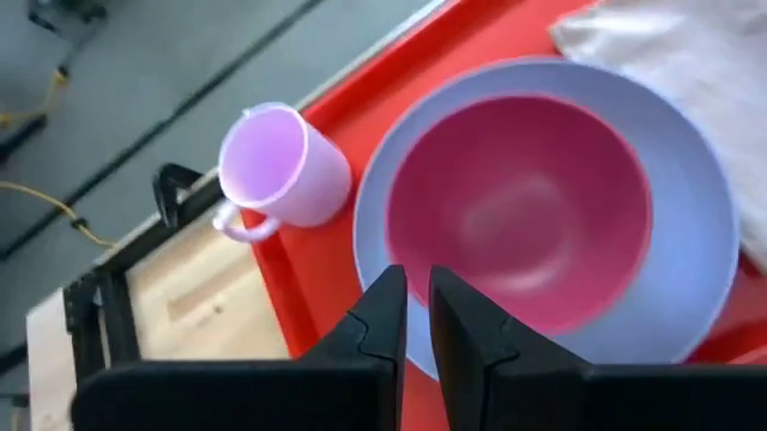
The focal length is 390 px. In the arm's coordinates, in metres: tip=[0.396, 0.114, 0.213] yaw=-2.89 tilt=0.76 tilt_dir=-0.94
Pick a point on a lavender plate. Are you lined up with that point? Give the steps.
Lavender plate: at (707, 228)
Where the gripper would land if lowered vertically: (491, 330)
Gap right in the picture ≈ 0.138 m
Gap up in the picture ≈ 0.055 m
Picture right, in the arm's axes = (cos(yaw), sin(yaw)) = (cos(-2.89), sin(-2.89)) = (-0.969, -0.249)
Picture up, in the arm's axes = (-sin(yaw), cos(yaw)) = (0.249, -0.969)
Move = gap right * picture right + gap up * picture up = 0.138 * (-0.969, -0.249) + 0.055 * (0.249, -0.969) = (-0.120, -0.088) m
New position = tip + move = (0.396, 0.114) + (-0.120, -0.088) = (0.276, 0.026) m
Distance to move = sqrt((-0.120)^2 + (-0.088)^2) = 0.149 m
Lined up (within 0.02 m)? 0.149 >= 0.02, so no
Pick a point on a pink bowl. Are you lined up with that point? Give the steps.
Pink bowl: at (521, 216)
Where the gripper would land if lowered vertically: (491, 330)
Gap right in the picture ≈ 0.030 m
Gap up in the picture ≈ 0.078 m
Picture right, in the arm's axes = (cos(yaw), sin(yaw)) = (cos(-2.89), sin(-2.89)) = (-0.969, -0.249)
Picture up, in the arm's axes = (-sin(yaw), cos(yaw)) = (0.249, -0.969)
Move = gap right * picture right + gap up * picture up = 0.030 * (-0.969, -0.249) + 0.078 * (0.249, -0.969) = (-0.010, -0.083) m
New position = tip + move = (0.396, 0.114) + (-0.010, -0.083) = (0.386, 0.031) m
Distance to move = sqrt((-0.010)^2 + (-0.083)^2) = 0.084 m
Lined up (within 0.02 m)? 0.084 >= 0.02, so no
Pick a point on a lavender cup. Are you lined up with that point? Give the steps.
Lavender cup: at (282, 162)
Where the gripper would land if lowered vertically: (491, 330)
Gap right in the picture ≈ -0.175 m
Gap up in the picture ≈ 0.154 m
Picture right, in the arm's axes = (cos(yaw), sin(yaw)) = (cos(-2.89), sin(-2.89)) = (-0.969, -0.249)
Picture up, in the arm's axes = (-sin(yaw), cos(yaw)) = (0.249, -0.969)
Move = gap right * picture right + gap up * picture up = -0.175 * (-0.969, -0.249) + 0.154 * (0.249, -0.969) = (0.208, -0.106) m
New position = tip + move = (0.396, 0.114) + (0.208, -0.106) = (0.604, 0.008) m
Distance to move = sqrt(0.208^2 + (-0.106)^2) = 0.233 m
Lined up (within 0.02 m)? 0.233 >= 0.02, so no
